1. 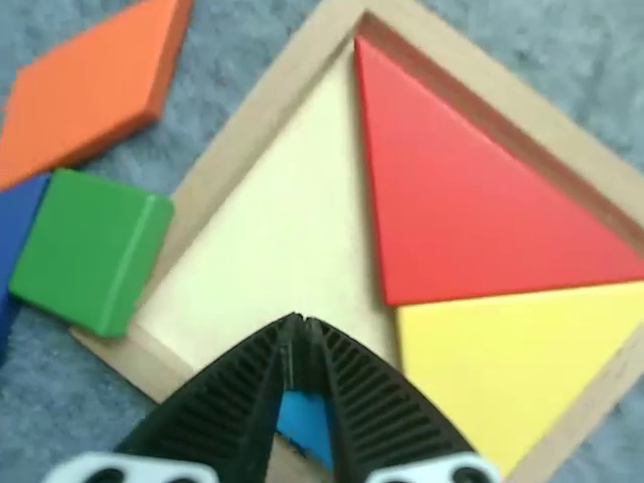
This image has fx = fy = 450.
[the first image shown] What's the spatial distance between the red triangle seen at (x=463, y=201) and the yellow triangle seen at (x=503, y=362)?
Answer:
4.1 cm
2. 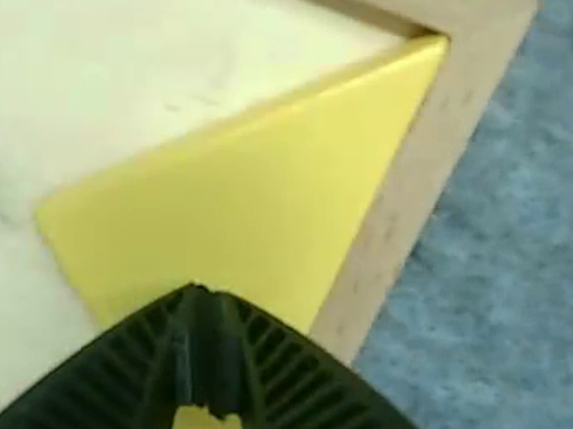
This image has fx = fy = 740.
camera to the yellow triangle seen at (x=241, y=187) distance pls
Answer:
11.4 cm
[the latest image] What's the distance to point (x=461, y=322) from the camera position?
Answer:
13.3 cm
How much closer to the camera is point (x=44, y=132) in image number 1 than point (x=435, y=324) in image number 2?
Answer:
2.1 cm
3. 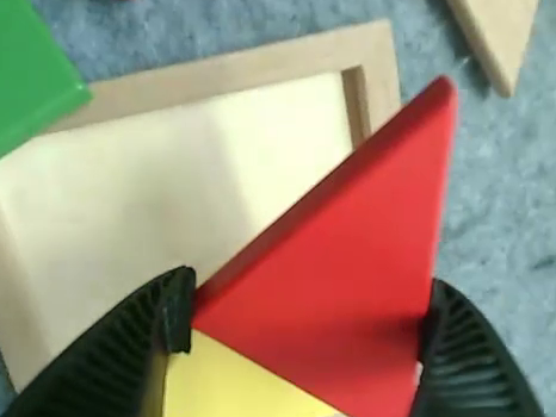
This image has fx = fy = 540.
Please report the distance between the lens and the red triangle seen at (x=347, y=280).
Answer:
10.3 cm
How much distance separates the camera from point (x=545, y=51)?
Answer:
15.9 cm
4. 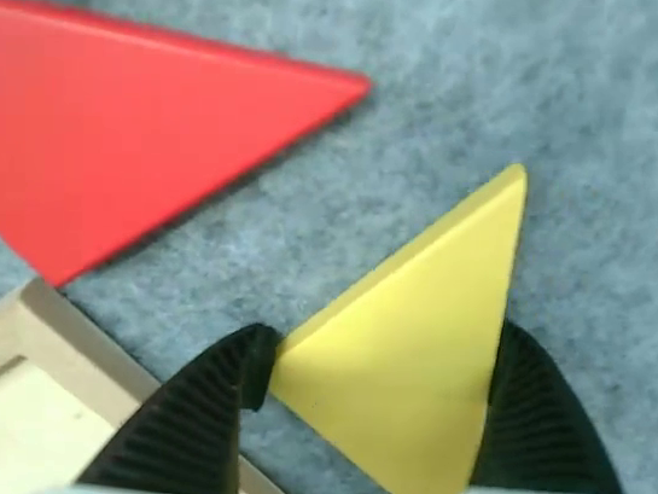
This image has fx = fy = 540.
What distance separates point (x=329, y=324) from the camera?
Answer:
10.2 cm
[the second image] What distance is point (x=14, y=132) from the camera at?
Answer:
11.7 cm
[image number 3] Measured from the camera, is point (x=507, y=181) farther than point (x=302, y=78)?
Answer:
yes
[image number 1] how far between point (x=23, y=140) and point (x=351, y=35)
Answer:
8.6 cm
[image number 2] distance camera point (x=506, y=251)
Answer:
12.8 cm
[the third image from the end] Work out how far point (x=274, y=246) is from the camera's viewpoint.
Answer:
11.8 cm
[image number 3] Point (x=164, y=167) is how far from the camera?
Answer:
14.5 cm
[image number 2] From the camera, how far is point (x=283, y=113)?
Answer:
11.0 cm
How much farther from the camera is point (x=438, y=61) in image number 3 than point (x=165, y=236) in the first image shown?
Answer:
4.1 cm
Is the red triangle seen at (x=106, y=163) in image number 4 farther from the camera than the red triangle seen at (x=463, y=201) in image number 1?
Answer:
no
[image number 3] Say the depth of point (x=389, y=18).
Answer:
14.7 cm
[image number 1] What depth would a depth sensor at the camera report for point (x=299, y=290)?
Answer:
11.9 cm
